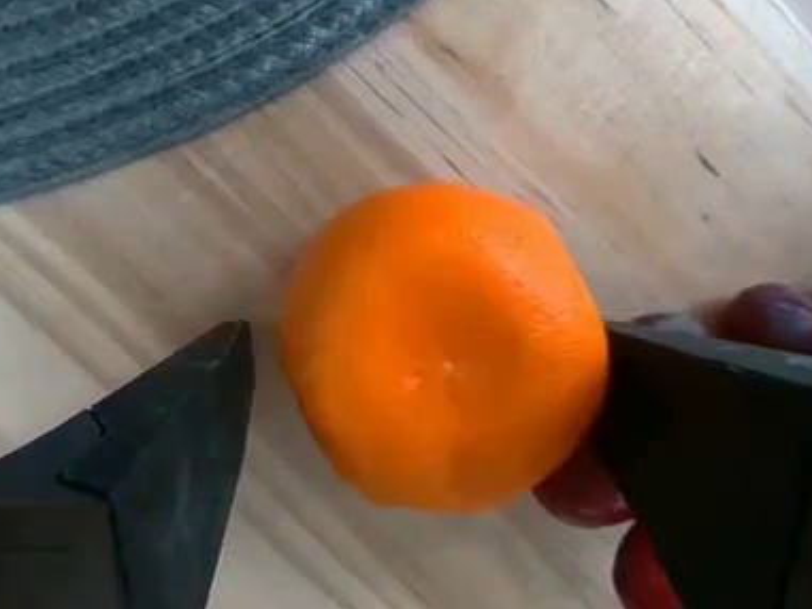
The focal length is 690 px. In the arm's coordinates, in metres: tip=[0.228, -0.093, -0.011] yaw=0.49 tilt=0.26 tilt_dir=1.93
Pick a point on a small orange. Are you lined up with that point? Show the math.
Small orange: at (442, 333)
Where the gripper would land: (421, 346)
Gap right in the image ≈ -0.002 m
Gap up in the image ≈ 0.009 m
Image right, in the arm's axes = (cos(yaw), sin(yaw)) = (cos(0.49), sin(0.49)) = (0.882, 0.471)
Image up, in the arm's axes = (-sin(yaw), cos(yaw)) = (-0.471, 0.882)
Move = gap right × image right + gap up × image up = -0.002 × (0.882, 0.471) + 0.009 × (-0.471, 0.882) = (-0.006, 0.007) m
New position = tip + move = (0.228, -0.093) + (-0.006, 0.007) = (0.222, -0.086) m
Length of the move = √((-0.006)² + 0.007²) = 0.009 m
Lined up (within 0.02 m)? 0.009 < 0.02, so yes
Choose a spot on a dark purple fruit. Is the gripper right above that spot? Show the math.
Dark purple fruit: at (774, 316)
Where the gripper would land: (421, 346)
Gap right in the image ≈ 0.052 m
Gap up in the image ≈ 0.006 m
Image right, in the arm's axes = (cos(yaw), sin(yaw)) = (cos(0.49), sin(0.49)) = (0.882, 0.471)
Image up, in the arm's axes = (-sin(yaw), cos(yaw)) = (-0.471, 0.882)
Move = gap right × image right + gap up × image up = 0.052 × (0.882, 0.471) + 0.006 × (-0.471, 0.882) = (0.043, 0.030) m
New position = tip + move = (0.228, -0.093) + (0.043, 0.030) = (0.271, -0.063) m
Length of the move = √(0.043² + 0.030²) = 0.052 m
Lined up (within 0.02 m)? 0.052 ≥ 0.02, so no
